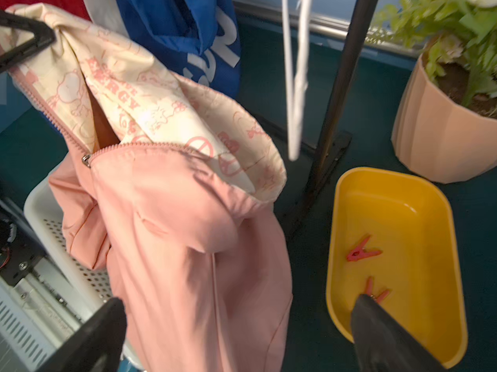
Operator: What lateral correction lines the TCP up with the red clothespin at [359, 253]? Answer in cm. Leave out the unit. Count left as positive.
Robot: -21
Operator: Ignoring left-right and up-down, how far ahead of the fingers along the approach axis is the red clothespin at [359, 253]? Answer in cm. Leave out the unit.
Robot: 27
